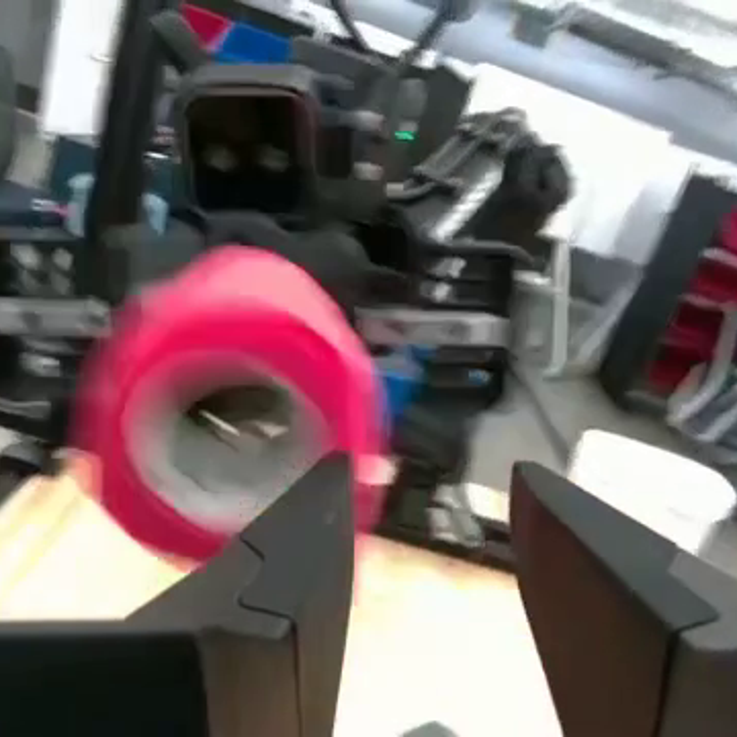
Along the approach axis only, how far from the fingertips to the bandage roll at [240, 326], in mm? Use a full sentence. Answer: For the fingertips to be even with the bandage roll at [240, 326], the arm must advance 6 mm.
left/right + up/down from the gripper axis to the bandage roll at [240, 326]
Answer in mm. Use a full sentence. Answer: The in-plane displacement from the gripper axis to the bandage roll at [240, 326] amounts to 32 mm to the left and 25 mm up.
